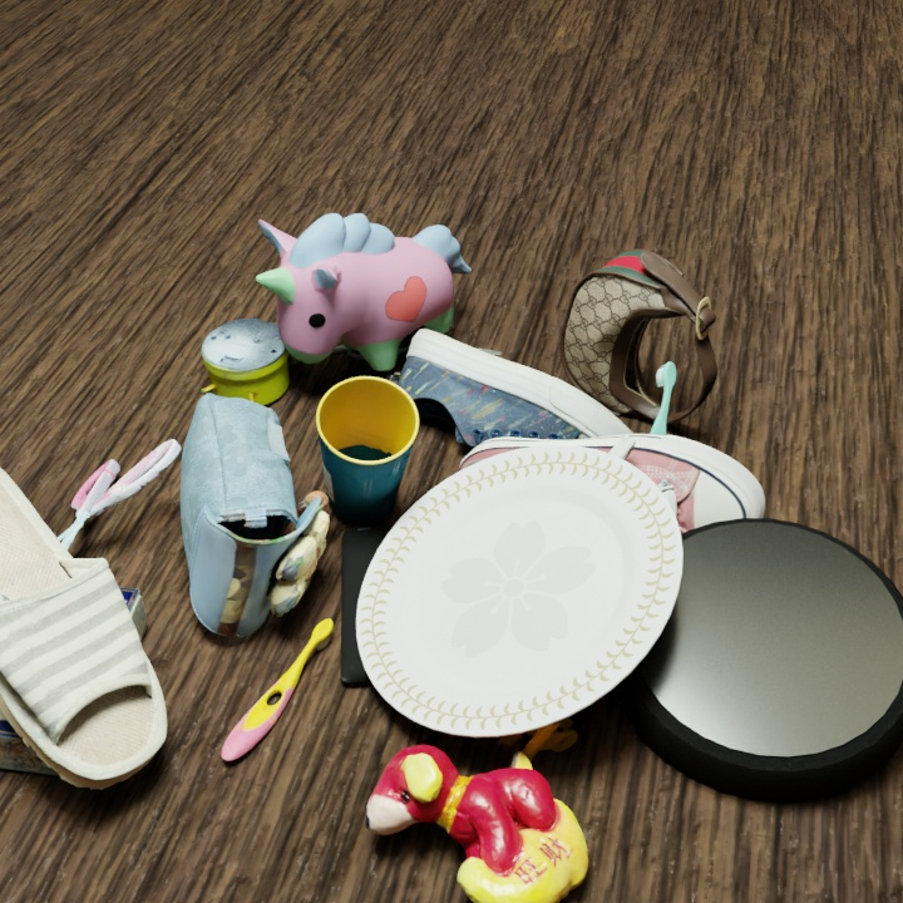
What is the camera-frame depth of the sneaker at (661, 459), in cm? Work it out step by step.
Opposite edges: (490, 439), (764, 517)
True size across the line of sight ~ 22.1 cm
Size in the image = sqrt((764 - 490)**2 + (517 - 439)**2) = 285 px
Focal length ~ 1150 px
Distance from the camera = focal length * true size / size in the image = 1150 * 22.1 / 285 = 89.2 cm
